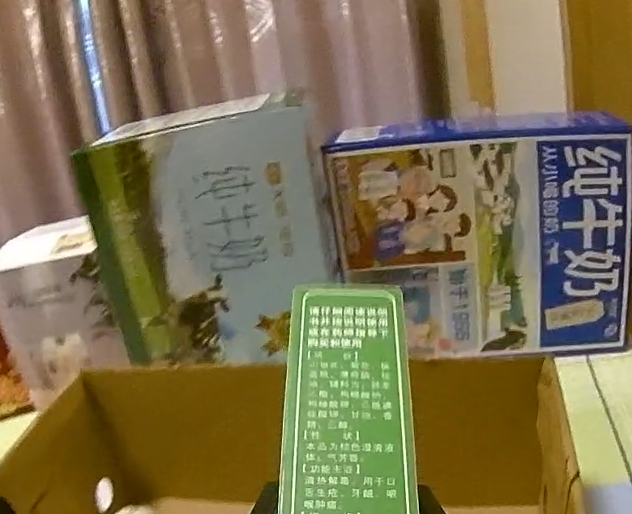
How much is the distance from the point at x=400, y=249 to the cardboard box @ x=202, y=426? Around 0.244 m.
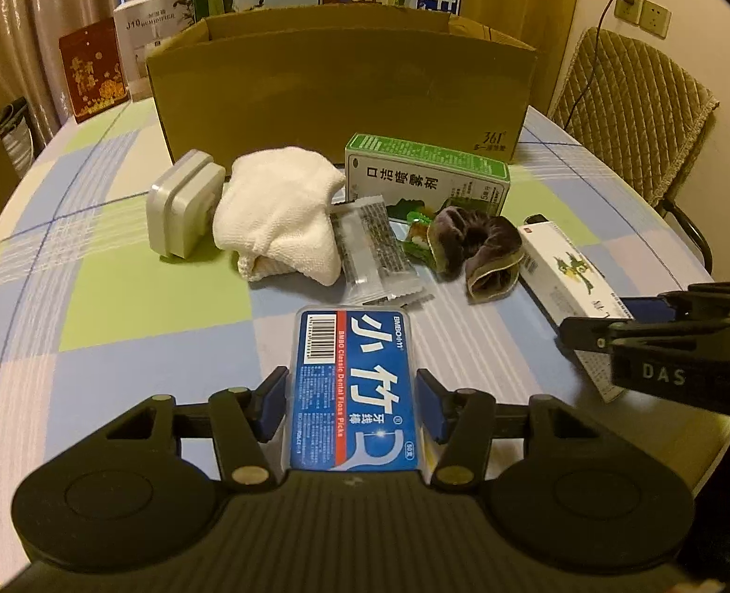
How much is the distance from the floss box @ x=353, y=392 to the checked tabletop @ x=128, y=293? Around 0.180 m.
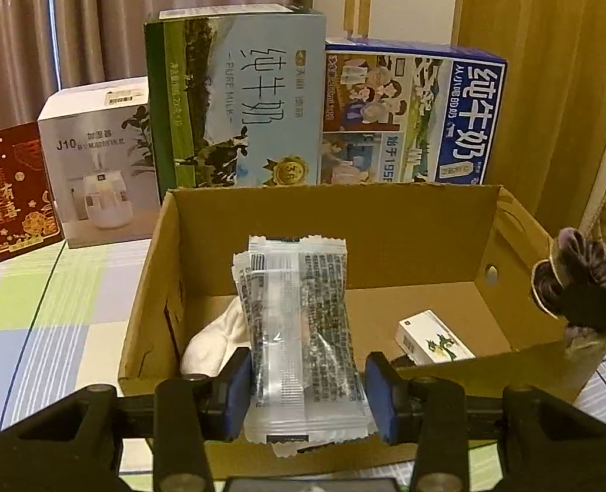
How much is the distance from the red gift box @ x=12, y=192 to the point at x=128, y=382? Around 0.388 m.
